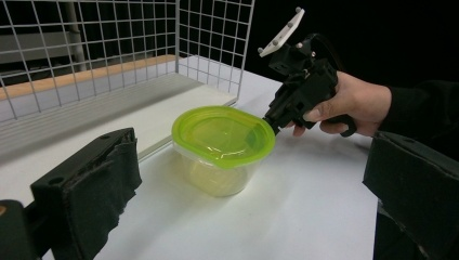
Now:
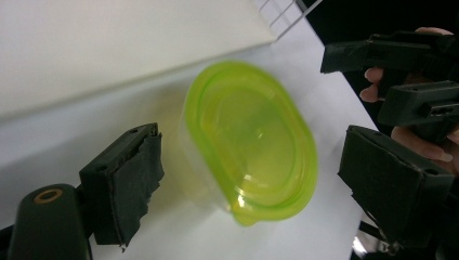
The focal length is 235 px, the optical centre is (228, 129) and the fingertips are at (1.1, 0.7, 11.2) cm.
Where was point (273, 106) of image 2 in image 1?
[228, 118]
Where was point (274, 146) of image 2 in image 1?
[238, 134]
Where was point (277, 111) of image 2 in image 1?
[232, 119]
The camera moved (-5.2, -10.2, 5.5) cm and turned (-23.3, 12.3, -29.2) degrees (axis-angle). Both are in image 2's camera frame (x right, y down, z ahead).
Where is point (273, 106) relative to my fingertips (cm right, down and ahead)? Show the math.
Same point in image 1: (228, 118)
Lens distortion: small
Without the rotation = (228, 118) rotated by (23.3, -12.3, 29.2) degrees = (208, 5)
Parallax in y = 5 - 106 = -101 px
Pixels from centre = 5 - 129 = -124 px
Depth = (focal length × move down - pixels from centre × move ahead) / parallax = (235 × (-10.2) - (-124) × 5.5) / (-101) = (-2397 - (-682)) / (-101) = -1715 / (-101) = 17.0 cm
Right of the camera = (x - centre x) × depth / focal length = (273 - 228) × 17.0 / 235 = 3.3 cm
Down from the camera = (y - centre y) × depth / focal length = (106 - 129) × 17.0 / 235 = -1.7 cm
Offset = (right, down, depth) - fingertips = (3.3, -1.7, 17.0) - (1.1, 0.7, 11.2) = (2.2, -2.4, 5.8) cm
Would the fingertips close on that exact spot? no
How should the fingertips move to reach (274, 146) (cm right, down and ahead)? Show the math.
Same point in image 1: (238, 134)
Lens distortion: small
Without the rotation = (238, 134) rotated by (23.3, -12.3, 29.2) degrees = (209, 28)
Parallax in y = 28 - 146 = -118 px
Pixels from centre = 28 - 129 = -101 px
Depth = (focal length × move down - pixels from centre × move ahead) / parallax = (235 × (-10.2) - (-101) × 5.5) / (-118) = (-2397 - (-555.5)) / (-118) = -1841.5 / (-118) = 15.6 cm
Right of the camera = (x - centre x) × depth / focal length = (274 - 228) × 15.6 / 235 = 3.1 cm
Down from the camera = (y - centre y) × depth / focal length = (146 - 129) × 15.6 / 235 = 1.1 cm
Offset = (right, down, depth) - fingertips = (3.1, 1.1, 15.6) - (1.1, 0.7, 11.2) = (2.0, 0.4, 4.4) cm
Would the fingertips close on that exact spot? no
